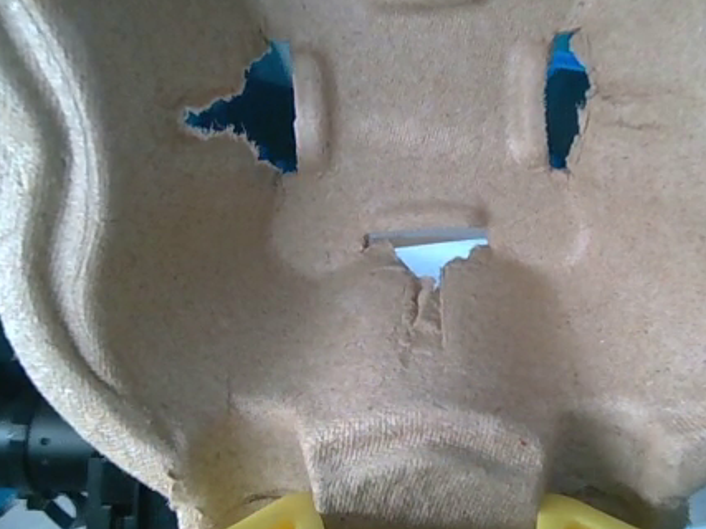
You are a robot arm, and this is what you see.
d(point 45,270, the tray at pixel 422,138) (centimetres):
5
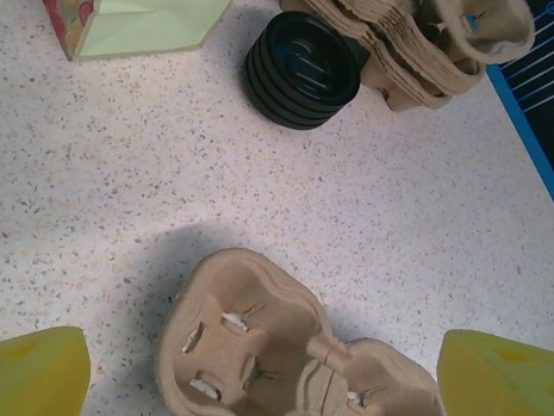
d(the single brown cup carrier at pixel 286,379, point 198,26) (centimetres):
25
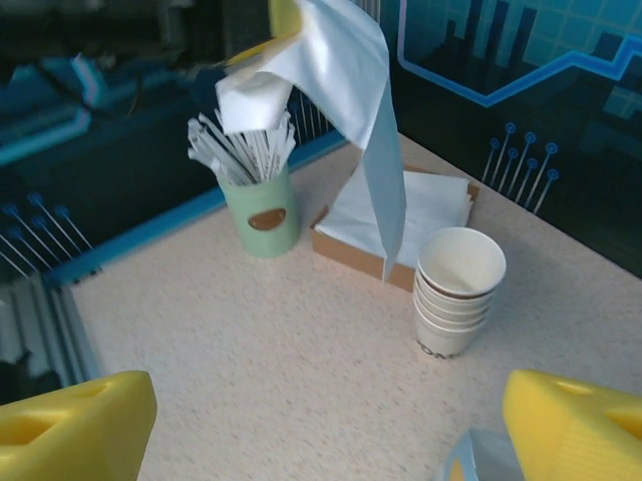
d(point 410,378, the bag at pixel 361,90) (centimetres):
37
